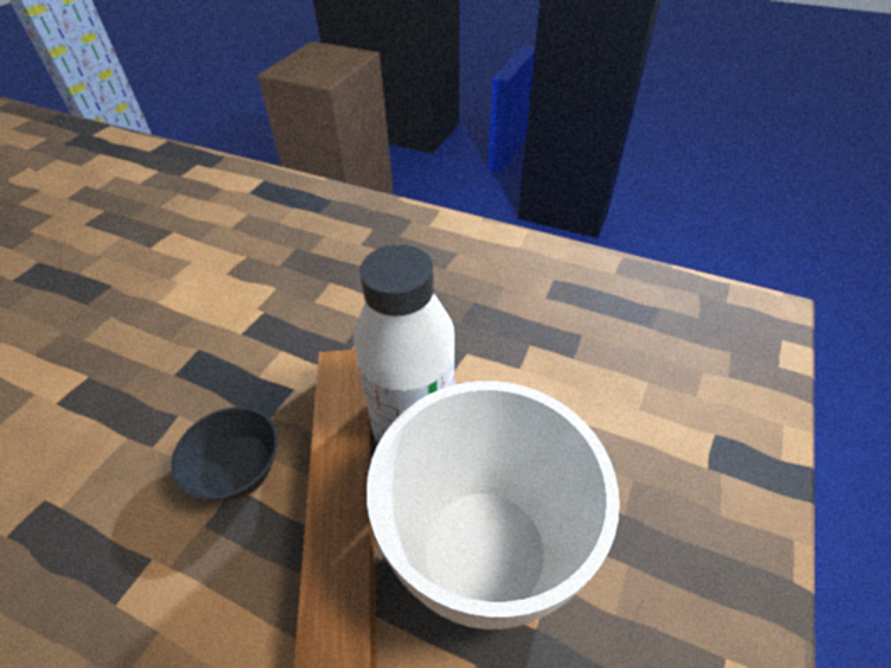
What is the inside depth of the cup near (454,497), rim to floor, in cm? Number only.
7.2
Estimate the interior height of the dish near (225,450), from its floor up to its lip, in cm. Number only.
1.7
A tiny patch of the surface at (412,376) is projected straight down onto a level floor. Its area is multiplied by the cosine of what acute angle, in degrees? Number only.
89
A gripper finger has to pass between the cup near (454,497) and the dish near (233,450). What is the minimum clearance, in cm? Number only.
7.4
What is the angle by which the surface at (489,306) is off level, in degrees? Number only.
0
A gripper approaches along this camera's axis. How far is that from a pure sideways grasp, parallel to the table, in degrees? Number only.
48
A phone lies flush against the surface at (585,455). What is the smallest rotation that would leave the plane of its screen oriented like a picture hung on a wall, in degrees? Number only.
5
